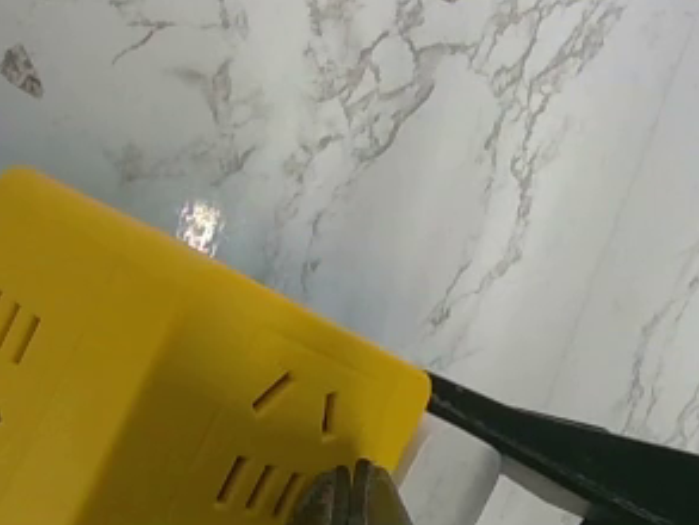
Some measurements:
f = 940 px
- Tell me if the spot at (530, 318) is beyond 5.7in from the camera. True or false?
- True.
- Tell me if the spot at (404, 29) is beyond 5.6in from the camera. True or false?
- True.
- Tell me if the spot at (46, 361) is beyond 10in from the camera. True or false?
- False.
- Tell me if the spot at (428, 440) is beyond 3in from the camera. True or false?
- True.
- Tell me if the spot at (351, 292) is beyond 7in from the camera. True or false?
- True.
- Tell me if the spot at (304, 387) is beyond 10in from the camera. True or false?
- False.
